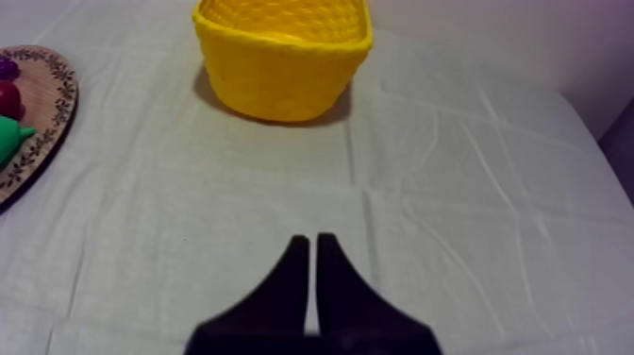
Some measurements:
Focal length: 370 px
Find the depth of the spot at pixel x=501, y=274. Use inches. 13.0 in
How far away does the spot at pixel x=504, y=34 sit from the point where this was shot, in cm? 61.7 cm
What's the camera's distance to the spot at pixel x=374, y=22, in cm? 60.5 cm
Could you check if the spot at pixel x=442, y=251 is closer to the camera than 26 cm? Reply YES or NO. NO
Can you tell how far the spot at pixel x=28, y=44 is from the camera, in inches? 13.8 in
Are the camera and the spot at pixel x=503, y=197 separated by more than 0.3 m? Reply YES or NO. YES
